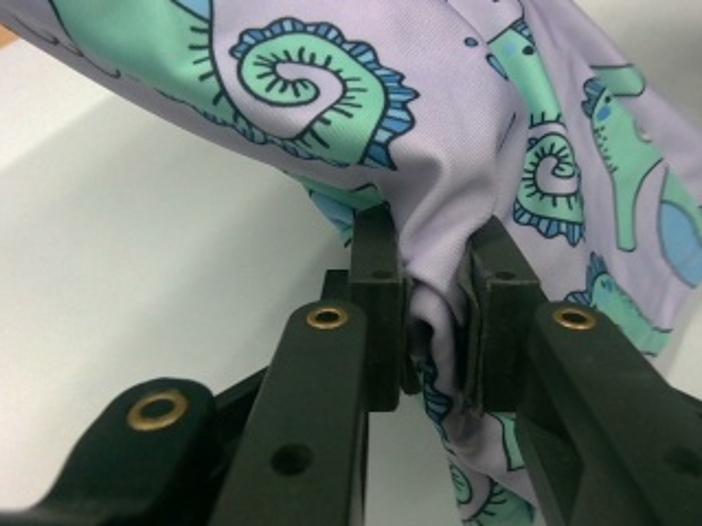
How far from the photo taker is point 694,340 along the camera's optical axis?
0.511 ft

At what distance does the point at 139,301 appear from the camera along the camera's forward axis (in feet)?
0.641

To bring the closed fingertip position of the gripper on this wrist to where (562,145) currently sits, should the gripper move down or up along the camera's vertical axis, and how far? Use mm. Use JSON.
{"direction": "up", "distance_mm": 35}

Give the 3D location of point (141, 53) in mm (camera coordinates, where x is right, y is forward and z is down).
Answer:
(-42, 99, -42)

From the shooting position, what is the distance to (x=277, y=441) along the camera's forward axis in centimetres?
5.4

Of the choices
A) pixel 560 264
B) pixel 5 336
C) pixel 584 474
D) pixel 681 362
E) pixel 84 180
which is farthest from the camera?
pixel 84 180

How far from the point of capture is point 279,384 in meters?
0.063

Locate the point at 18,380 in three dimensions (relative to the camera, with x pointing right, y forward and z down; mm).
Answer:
(-119, 180, 42)

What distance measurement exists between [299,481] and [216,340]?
13.8 cm

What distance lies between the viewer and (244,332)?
18.0 cm

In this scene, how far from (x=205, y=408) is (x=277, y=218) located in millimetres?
156

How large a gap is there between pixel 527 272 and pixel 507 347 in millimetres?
14

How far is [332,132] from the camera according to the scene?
0.097m

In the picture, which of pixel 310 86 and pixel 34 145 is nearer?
pixel 310 86

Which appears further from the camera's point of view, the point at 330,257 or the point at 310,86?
the point at 330,257

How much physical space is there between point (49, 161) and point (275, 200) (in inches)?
5.05

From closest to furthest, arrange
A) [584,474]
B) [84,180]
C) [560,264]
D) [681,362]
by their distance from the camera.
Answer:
[584,474], [560,264], [681,362], [84,180]

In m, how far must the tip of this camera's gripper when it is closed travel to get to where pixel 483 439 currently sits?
0.038

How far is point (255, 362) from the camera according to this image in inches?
6.79

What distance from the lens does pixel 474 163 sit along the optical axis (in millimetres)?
99

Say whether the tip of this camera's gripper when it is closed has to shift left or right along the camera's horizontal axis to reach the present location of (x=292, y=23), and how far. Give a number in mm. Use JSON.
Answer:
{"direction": "left", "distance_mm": 31}

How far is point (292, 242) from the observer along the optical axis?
20.4 cm

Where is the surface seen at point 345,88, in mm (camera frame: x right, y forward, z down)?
(-1, 99, -36)

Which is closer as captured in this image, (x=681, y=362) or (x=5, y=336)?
(x=681, y=362)

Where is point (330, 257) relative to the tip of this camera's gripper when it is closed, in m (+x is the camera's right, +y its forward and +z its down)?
(-0.027, 0.087, -0.004)

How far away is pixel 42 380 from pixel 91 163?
0.120m

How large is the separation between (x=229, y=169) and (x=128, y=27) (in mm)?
141
